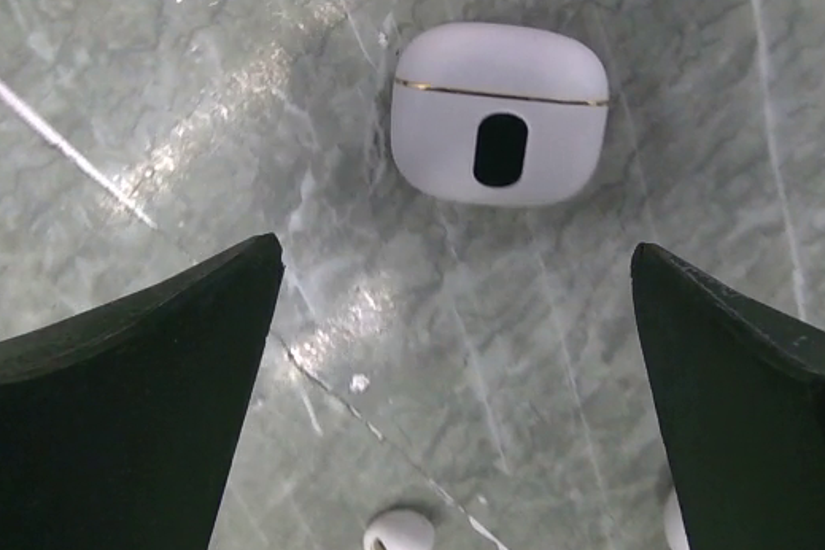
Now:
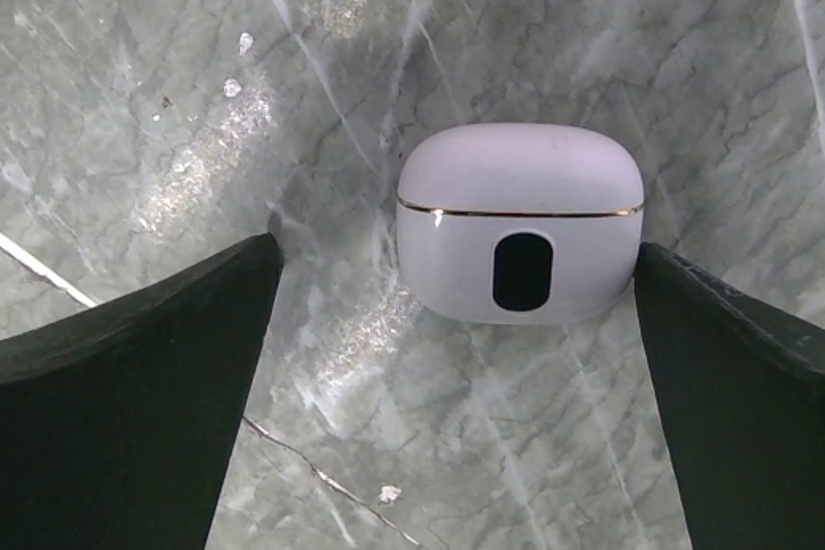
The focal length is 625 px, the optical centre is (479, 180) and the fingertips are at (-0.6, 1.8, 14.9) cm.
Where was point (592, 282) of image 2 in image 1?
[559, 168]
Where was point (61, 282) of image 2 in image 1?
[71, 151]
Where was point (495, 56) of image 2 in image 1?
out of view
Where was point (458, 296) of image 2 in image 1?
[440, 173]
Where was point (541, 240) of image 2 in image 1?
[519, 121]
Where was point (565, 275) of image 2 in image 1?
[536, 157]
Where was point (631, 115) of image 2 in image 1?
[601, 32]
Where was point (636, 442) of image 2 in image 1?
[588, 345]
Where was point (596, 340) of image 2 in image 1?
[558, 243]
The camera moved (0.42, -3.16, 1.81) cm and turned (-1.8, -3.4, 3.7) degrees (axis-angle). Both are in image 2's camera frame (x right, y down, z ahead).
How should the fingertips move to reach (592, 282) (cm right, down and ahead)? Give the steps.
In image 1: (559, 168)
Lens distortion: small
With the camera's turn undone = (559, 168) rotated by (1.8, 3.4, -3.7) degrees = (596, 142)
Parallax in y = 142 - 282 = -140 px
Pixels from centre = 142 - 180 = -38 px
Depth = (focal length · move down - pixels from centre · move ahead) / parallax = (625 · (-3.16) - (-38) · 1.81) / (-140) = (-1975 - (-68.78)) / (-140) = -1906.22 / (-140) = 13.6 cm
Right of the camera = (x - centre x) · depth / focal length = (592 - 479) · 13.6 / 625 = 2.5 cm
Down from the camera = (y - centre y) · depth / focal length = (282 - 180) · 13.6 / 625 = 2.2 cm
Offset = (right, down, depth) - fingertips = (2.5, 2.2, 13.6) - (-0.6, 1.8, 14.9) = (3.1, 0.4, -1.3) cm
Would the fingertips close on that exact spot? maybe
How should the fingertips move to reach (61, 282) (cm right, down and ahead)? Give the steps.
In image 1: (71, 151)
Lens distortion: small
With the camera's turn undone = (71, 151) rotated by (1.8, 3.4, -3.7) degrees = (120, 157)
Parallax in y = 157 - 282 = -125 px
Pixels from centre = 157 - 180 = -23 px
Depth = (focal length · move down - pixels from centre · move ahead) / parallax = (625 · (-3.16) - (-23) · 1.81) / (-125) = (-1975 - (-41.63)) / (-125) = -1933.37 / (-125) = 15.5 cm
Right of the camera ≈ -10.5 cm
Down from the camera ≈ 2.6 cm
Offset = (right, down, depth) - fingertips = (-10.5, 2.6, 15.5) - (-0.6, 1.8, 14.9) = (-9.9, 0.8, 0.6) cm
Would the fingertips close on that exact spot? no
